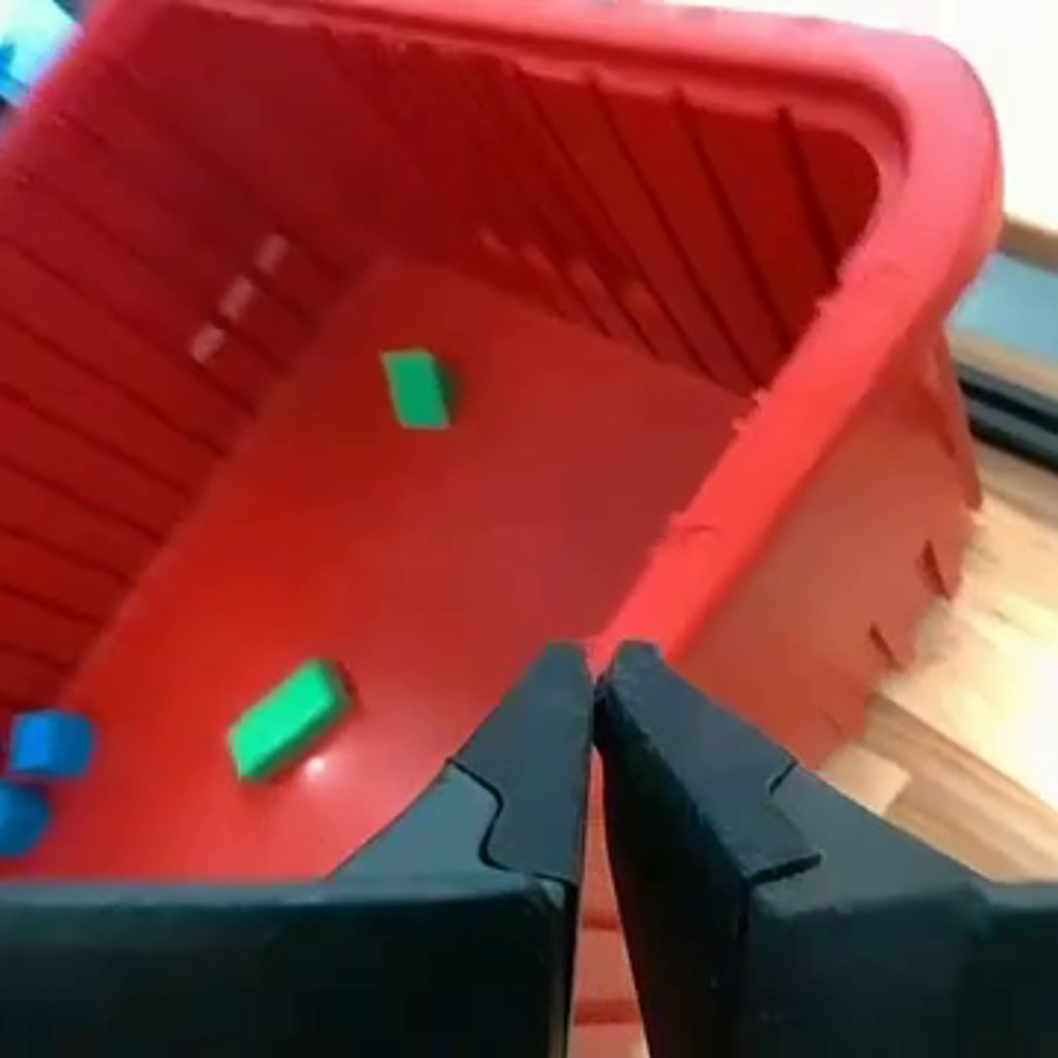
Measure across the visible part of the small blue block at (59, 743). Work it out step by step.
True size ~ 4.2 cm
Opposite edges: (10, 743), (95, 743)
Size in the image = 95 - 10 = 85 px
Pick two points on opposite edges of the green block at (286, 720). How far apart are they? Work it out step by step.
True size ~ 6.4 cm
Opposite edges: (236, 764), (339, 676)
Size in the image = sqrt((339 - 236)**2 + (764 - 676)**2) = 135 px
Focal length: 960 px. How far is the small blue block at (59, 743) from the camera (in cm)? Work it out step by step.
Distance = focal length * true size / size in the image = 960 * 4.2 / 85 = 47.4 cm
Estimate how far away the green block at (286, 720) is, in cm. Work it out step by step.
Distance = focal length * true size / size in the image = 960 * 6.4 / 135 = 45.5 cm
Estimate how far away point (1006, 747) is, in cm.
32.9
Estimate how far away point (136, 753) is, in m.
0.50
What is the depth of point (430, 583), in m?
0.45
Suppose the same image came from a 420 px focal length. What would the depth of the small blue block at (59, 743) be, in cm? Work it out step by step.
Distance = focal length * true size / size in the image = 420 * 4.2 / 85 = 20.8 cm
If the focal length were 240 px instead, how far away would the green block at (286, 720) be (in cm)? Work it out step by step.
Distance = focal length * true size / size in the image = 240 * 6.4 / 135 = 11.4 cm
